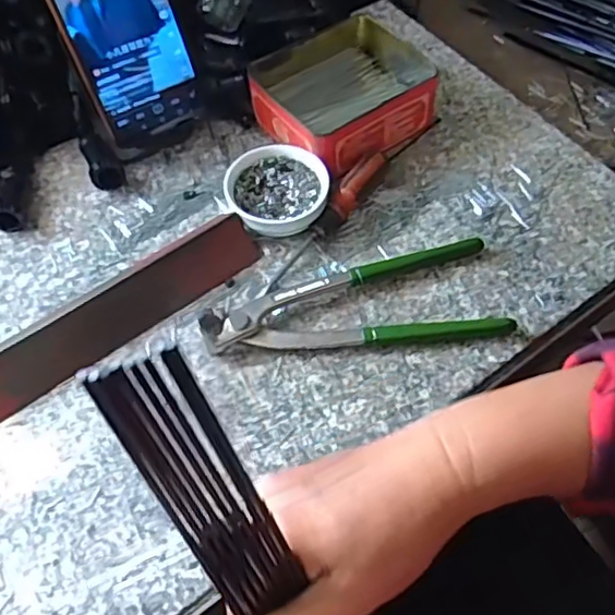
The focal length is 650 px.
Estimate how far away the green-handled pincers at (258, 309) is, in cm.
42.8
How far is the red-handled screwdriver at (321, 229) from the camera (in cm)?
45.3
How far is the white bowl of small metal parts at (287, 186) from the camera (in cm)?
46.7
